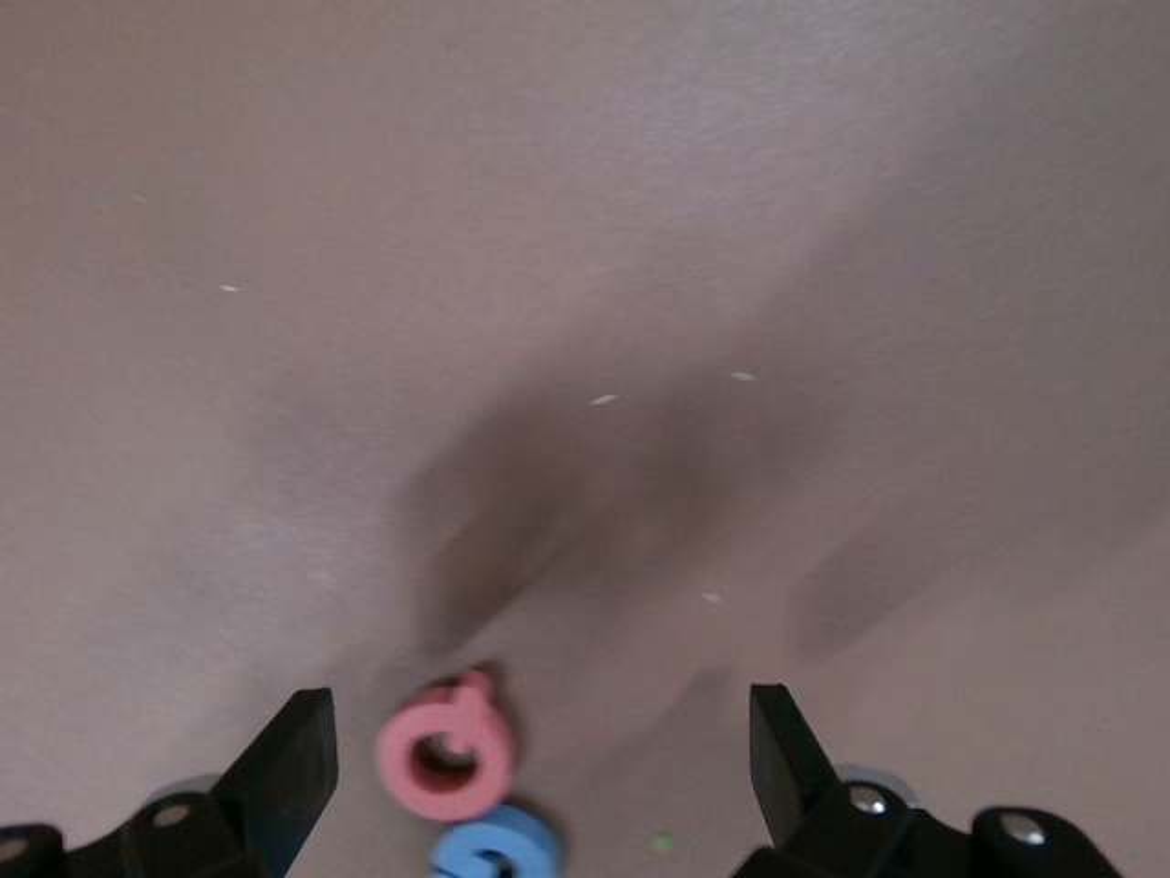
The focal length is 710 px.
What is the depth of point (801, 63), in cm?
14.4
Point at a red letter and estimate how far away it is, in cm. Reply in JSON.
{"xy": [443, 754], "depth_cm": 18.2}
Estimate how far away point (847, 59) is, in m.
0.143
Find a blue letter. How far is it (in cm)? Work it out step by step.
Position in the image: (499, 851)
Opposite edges: (437, 840), (560, 840)
Apparent size = 560 − 437 = 123 px
Physical size ≈ 3.2 cm
Distance from the camera = focal length × physical size ÷ apparent size = 710 × 3.2 ÷ 123 = 18.5 cm
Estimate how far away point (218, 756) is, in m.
0.187
